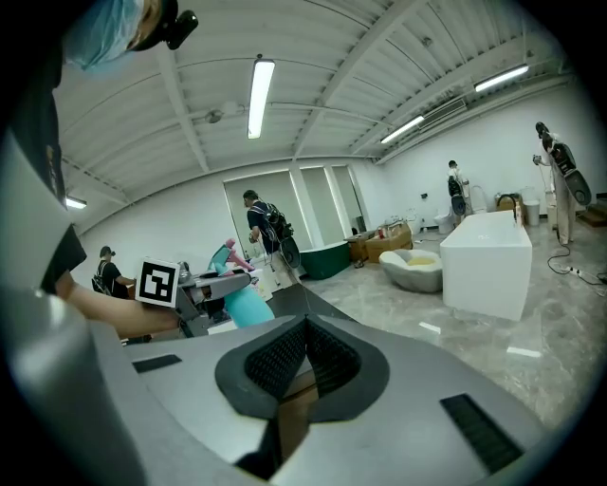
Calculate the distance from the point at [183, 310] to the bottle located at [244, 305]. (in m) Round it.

around 0.1 m

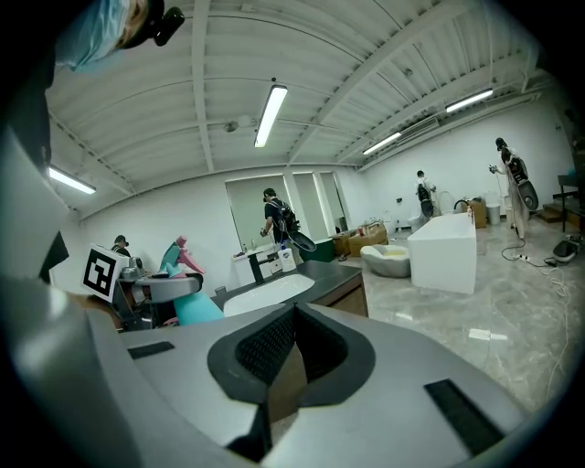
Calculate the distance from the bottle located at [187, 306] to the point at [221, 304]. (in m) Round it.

around 0.6 m

